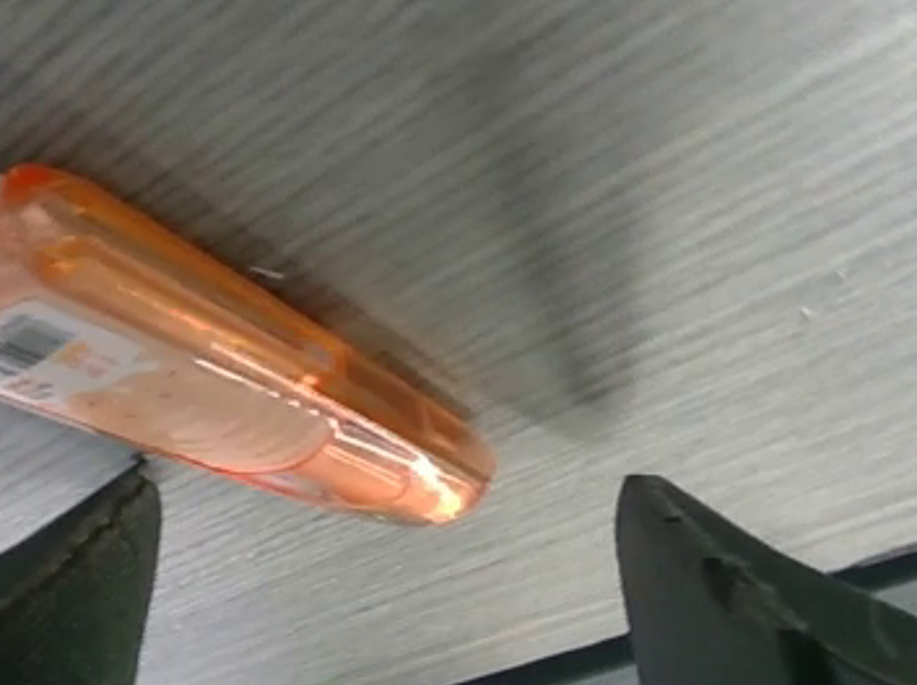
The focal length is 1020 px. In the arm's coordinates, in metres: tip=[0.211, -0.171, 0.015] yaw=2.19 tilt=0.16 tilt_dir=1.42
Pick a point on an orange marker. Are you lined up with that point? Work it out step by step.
Orange marker: at (29, 286)
Going straight down, the gripper lands at: (397, 480)
Offset right in the image: about -0.032 m
Offset up in the image: about 0.063 m
Image right, in the arm's axes = (cos(yaw), sin(yaw)) = (cos(2.19), sin(2.19)) = (-0.580, 0.814)
Image up, in the arm's axes = (-sin(yaw), cos(yaw)) = (-0.814, -0.580)
Move = offset right * image right + offset up * image up = -0.032 * (-0.580, 0.814) + 0.063 * (-0.814, -0.580) = (-0.033, -0.063) m
Goal = tip + move = (0.211, -0.171) + (-0.033, -0.063) = (0.178, -0.234) m
Length of the move = sqrt((-0.033)^2 + (-0.063)^2) = 0.071 m
Lined up (within 0.02 m)? 0.071 >= 0.02, so no
